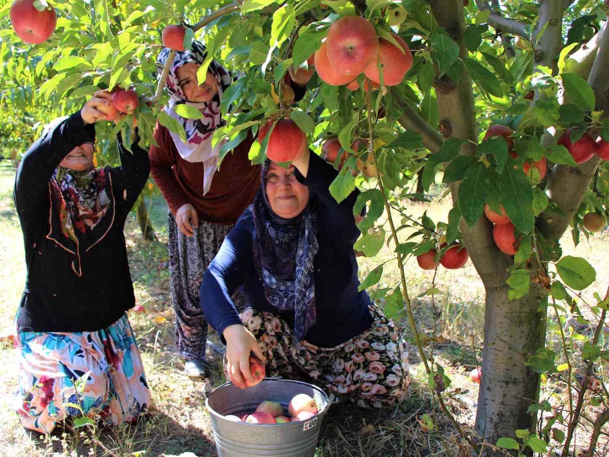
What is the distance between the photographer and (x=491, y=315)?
1.56m

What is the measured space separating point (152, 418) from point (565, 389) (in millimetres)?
1835

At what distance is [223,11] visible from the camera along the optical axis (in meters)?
1.29

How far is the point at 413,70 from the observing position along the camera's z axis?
1120mm

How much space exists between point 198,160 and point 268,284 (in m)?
0.80

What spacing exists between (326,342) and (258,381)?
1.99 feet

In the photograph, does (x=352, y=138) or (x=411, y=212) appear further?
(x=411, y=212)

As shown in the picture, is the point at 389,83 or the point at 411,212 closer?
the point at 389,83

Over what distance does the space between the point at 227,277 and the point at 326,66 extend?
123 cm

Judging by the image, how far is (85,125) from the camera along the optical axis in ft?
6.68

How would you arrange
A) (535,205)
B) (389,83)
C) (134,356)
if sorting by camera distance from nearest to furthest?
1. (389,83)
2. (535,205)
3. (134,356)

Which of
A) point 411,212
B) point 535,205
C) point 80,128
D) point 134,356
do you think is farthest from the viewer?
point 411,212

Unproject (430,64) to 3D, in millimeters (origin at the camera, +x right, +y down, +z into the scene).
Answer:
(253, -327, 1083)

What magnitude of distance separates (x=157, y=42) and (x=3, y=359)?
2345 mm

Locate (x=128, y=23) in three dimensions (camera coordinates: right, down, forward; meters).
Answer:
(-0.44, -0.51, 1.34)

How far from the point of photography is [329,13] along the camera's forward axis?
116 cm

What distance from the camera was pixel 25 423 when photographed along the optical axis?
7.34 ft

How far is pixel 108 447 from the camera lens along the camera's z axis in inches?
85.6

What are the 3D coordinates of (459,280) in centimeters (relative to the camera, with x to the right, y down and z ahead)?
(123, 42, 432)

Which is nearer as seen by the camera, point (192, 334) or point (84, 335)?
point (84, 335)

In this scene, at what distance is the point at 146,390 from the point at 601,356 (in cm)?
188

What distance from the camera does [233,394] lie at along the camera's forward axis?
6.53 feet

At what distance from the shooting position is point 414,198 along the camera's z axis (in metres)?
1.58
